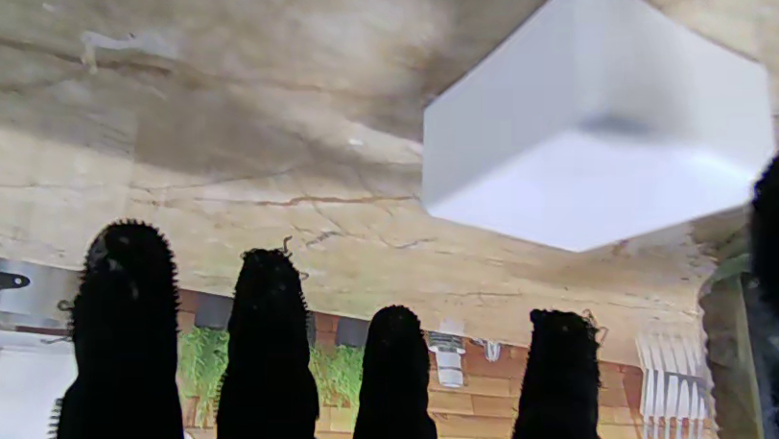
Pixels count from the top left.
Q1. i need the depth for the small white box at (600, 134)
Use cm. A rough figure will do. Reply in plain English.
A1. About 10 cm from the camera.

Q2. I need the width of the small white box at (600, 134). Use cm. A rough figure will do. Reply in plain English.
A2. The small white box at (600, 134): about 7 cm.

